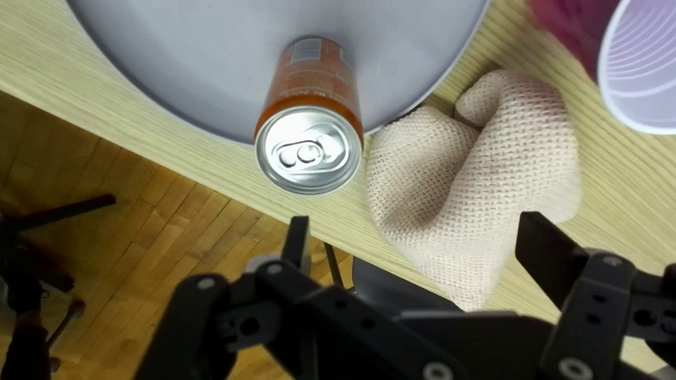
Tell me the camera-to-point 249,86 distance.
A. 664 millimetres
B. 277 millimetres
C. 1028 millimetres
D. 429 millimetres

B

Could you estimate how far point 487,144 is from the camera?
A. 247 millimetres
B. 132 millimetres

A

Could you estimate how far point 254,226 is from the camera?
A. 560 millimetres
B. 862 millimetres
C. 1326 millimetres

C

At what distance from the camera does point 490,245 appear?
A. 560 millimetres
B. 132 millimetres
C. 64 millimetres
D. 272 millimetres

D

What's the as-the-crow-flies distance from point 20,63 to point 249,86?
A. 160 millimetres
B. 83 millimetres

A

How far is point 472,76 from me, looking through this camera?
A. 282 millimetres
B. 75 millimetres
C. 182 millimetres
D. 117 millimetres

A

